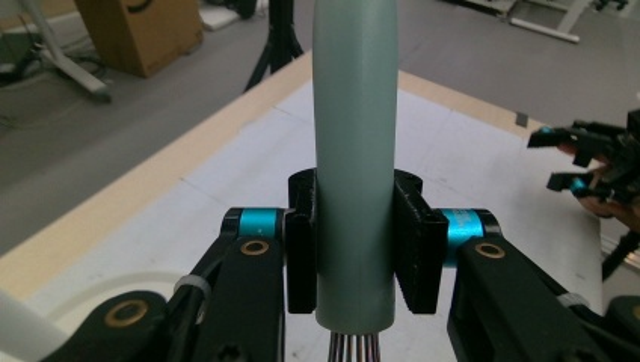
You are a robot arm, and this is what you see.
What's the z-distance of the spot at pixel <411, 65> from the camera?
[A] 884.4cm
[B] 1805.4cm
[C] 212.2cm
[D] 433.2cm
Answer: C
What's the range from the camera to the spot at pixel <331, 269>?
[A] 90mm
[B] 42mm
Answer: A
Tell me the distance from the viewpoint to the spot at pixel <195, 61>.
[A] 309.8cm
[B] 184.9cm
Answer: B
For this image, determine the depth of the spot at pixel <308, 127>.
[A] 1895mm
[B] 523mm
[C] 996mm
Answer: B
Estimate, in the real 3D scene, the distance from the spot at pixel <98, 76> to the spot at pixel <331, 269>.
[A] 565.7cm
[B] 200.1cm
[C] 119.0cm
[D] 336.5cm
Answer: B
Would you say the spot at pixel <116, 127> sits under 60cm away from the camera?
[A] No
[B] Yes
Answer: A
